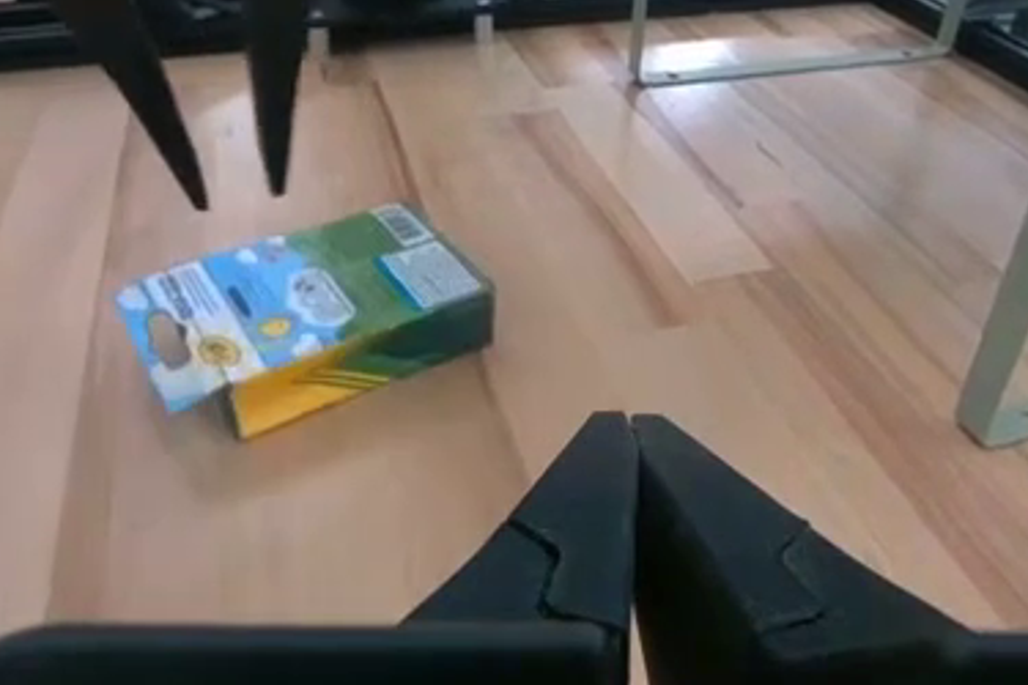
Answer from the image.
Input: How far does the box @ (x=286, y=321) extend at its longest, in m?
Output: About 0.112m.
